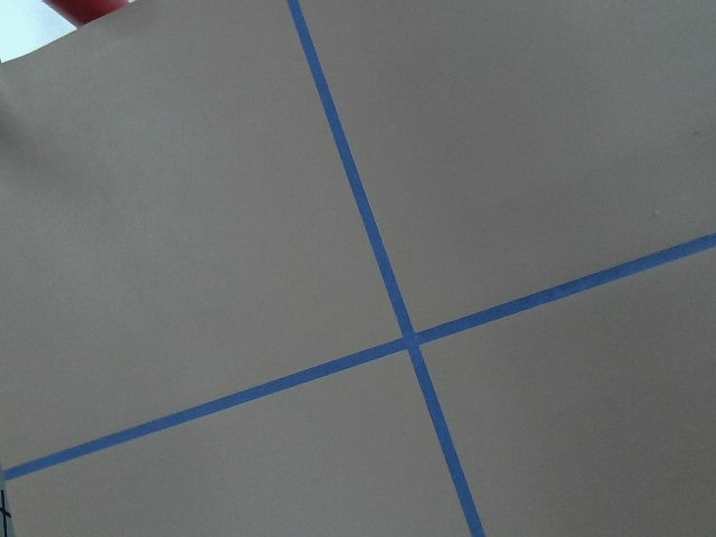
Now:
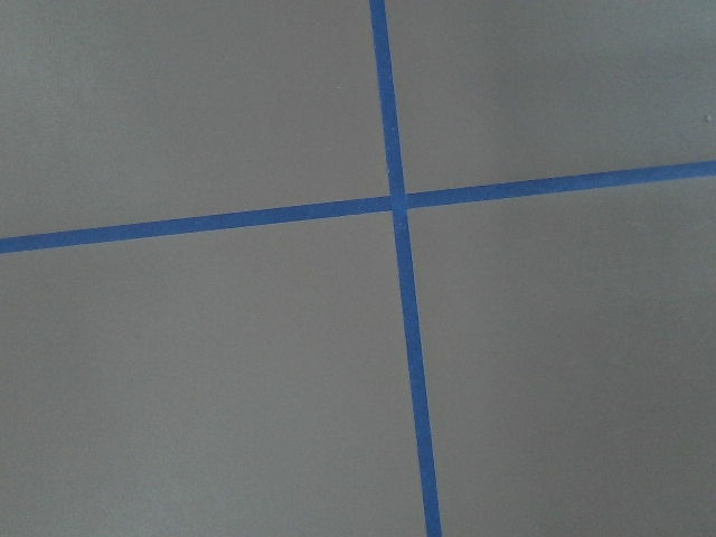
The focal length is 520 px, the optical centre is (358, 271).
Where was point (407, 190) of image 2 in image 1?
[416, 330]
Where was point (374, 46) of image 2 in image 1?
[365, 224]
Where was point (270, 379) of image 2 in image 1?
[339, 509]
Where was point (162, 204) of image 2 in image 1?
[232, 380]
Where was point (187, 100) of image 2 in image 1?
[236, 297]
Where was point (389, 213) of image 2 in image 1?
[405, 351]
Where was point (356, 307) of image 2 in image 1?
[396, 434]
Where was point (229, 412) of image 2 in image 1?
out of view
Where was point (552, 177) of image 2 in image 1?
[533, 293]
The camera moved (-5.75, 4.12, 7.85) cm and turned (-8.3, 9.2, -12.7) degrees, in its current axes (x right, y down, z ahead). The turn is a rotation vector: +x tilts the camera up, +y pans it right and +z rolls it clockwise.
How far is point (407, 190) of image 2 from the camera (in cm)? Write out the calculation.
Same point in image 1: (416, 330)
Lens distortion: small
Without the rotation = (416, 330) rotated by (8.3, -9.2, 12.7) degrees = (327, 257)
Parallax in x = 327 - 407 = -80 px
Pixels from centre = 327 - 358 = -31 px
Depth = (focal length · move right - pixels from centre · move ahead) / parallax = (520 · (-5.75) - (-31) · 7.85) / (-80) = (-2990 - (-243.35)) / (-80) = -2746.65 / (-80) = 34.3 cm
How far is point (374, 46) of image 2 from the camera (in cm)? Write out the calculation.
Same point in image 1: (365, 224)
Lens distortion: small
Without the rotation = (365, 224) rotated by (8.3, -9.2, 12.7) degrees = (300, 140)
Parallax in y = 140 - 46 = 94 px
Pixels from centre = 140 - 271 = -131 px
Depth = (focal length · move down - pixels from centre · move ahead) / parallax = (520 · 4.12 - (-131) · 7.85) / 94 = (2142.4 - (-1028.35)) / 94 = 3170.75 / 94 = 33.7 cm
